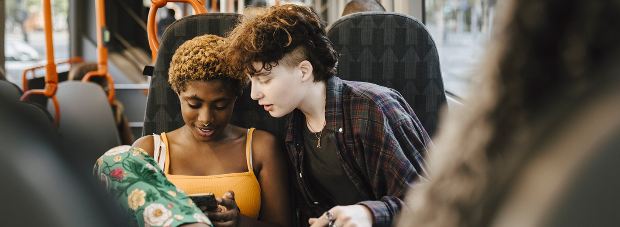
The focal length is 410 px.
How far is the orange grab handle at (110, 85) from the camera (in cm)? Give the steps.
Opposite edges: (83, 76), (113, 100)
True size ~ 31.7 cm
Size in the image = sqrt((113 - 83)**2 + (100 - 76)**2) = 38 px
Distance = focal length * true size / size in the image = 410 * 31.7 / 38 = 342.0 cm
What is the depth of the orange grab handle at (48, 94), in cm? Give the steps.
Opposite edges: (56, 86), (56, 131)
True size ~ 26.9 cm
Size in the image = 131 - 86 = 45 px
Distance = focal length * true size / size in the image = 410 * 26.9 / 45 = 245.1 cm
